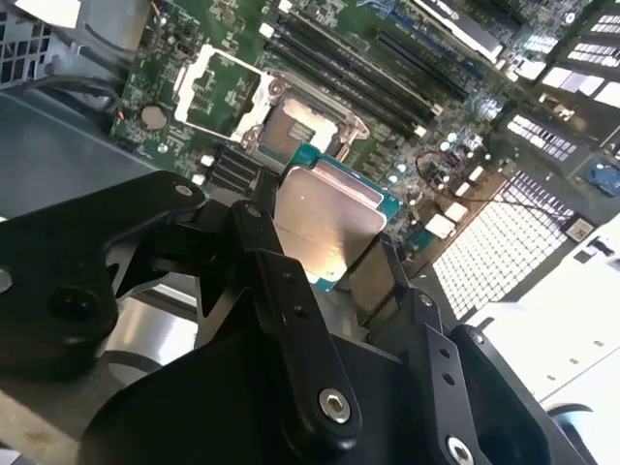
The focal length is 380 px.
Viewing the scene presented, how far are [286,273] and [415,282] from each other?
0.286m

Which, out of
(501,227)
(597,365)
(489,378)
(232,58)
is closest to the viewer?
(489,378)

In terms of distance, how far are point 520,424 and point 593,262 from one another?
17.7 cm

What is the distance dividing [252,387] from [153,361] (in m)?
0.376

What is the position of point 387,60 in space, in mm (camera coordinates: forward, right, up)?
(301, 62, 135)

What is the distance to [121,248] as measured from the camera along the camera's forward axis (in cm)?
8.2

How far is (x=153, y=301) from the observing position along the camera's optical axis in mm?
235

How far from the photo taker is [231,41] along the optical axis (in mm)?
295

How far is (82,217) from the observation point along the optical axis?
7.9 centimetres

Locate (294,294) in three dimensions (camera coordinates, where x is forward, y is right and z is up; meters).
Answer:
(0.083, -0.003, -0.013)

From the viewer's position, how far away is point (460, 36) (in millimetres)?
230

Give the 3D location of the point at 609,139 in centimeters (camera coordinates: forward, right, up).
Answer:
(22.6, 17.9, 5.5)

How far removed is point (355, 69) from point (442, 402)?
28.0cm

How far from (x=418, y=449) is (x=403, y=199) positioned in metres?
0.311

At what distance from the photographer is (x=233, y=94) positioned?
1.035ft

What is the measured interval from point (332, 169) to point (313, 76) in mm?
203

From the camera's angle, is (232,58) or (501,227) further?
(501,227)

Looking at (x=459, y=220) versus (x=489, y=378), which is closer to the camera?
(x=489, y=378)

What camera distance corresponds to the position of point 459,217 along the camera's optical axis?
34.2 centimetres

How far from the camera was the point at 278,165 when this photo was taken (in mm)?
345

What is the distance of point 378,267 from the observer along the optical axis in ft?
0.454

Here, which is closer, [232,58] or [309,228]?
[309,228]

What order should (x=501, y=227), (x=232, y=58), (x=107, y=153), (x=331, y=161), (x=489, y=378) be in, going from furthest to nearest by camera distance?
(x=107, y=153) > (x=501, y=227) > (x=232, y=58) > (x=331, y=161) > (x=489, y=378)
